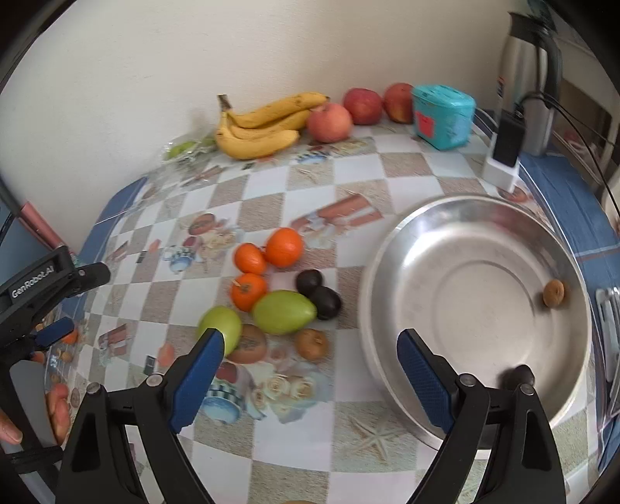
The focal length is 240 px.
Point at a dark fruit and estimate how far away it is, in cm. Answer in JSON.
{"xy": [328, 303], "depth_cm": 18.4}
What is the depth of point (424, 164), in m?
0.271
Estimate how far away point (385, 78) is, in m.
0.340
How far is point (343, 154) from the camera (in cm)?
31.8
